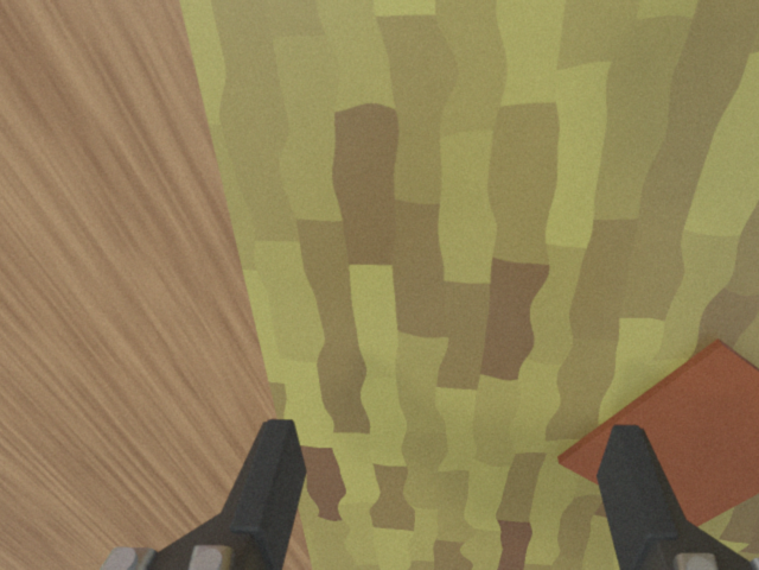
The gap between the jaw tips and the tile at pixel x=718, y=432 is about 9.6cm.
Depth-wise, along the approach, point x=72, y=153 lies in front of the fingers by 4.0cm.
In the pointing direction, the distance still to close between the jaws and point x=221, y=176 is 3.9cm.
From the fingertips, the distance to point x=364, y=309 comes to 4.6cm.
